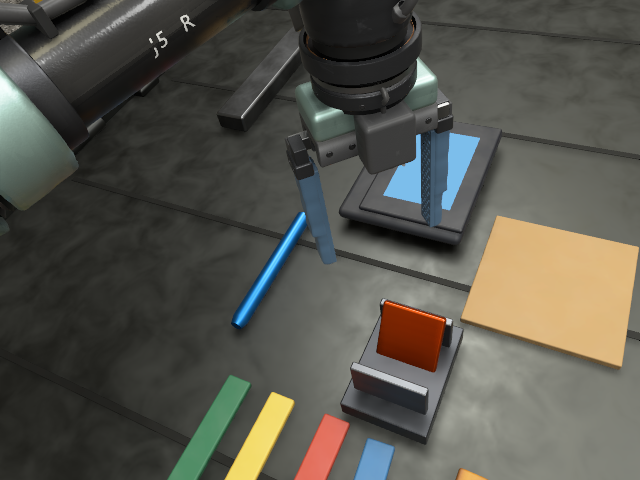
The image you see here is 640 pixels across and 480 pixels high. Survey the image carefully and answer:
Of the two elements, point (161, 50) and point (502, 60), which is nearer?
point (161, 50)

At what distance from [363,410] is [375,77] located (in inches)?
16.03

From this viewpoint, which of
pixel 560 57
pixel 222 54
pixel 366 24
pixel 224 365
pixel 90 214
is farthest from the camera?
pixel 222 54

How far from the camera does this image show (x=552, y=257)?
0.697 meters

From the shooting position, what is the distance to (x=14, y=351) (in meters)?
0.738

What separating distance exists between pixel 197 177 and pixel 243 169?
0.080m

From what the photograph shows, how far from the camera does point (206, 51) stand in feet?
3.885

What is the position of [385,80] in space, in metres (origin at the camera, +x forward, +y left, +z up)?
(0.296, -0.036, 0.088)

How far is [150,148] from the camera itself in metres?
0.988

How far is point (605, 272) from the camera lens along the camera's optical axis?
67.1 cm

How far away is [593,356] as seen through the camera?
604 millimetres

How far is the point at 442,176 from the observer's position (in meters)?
0.399

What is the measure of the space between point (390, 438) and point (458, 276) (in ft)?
0.768

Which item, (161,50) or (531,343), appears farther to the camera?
(531,343)

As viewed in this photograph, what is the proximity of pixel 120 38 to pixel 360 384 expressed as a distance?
472 mm

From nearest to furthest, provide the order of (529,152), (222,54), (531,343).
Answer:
(531,343), (529,152), (222,54)

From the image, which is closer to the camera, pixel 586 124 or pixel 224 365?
pixel 224 365

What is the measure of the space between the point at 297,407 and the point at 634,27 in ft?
3.081

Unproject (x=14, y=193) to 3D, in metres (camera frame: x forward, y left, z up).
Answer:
(0.183, 0.104, 0.016)

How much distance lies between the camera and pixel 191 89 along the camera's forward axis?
1.095 meters

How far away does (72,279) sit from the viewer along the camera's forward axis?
2.649 ft

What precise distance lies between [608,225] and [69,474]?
74.5 cm

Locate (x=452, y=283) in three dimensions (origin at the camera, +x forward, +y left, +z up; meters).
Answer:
(0.701, -0.173, -0.057)
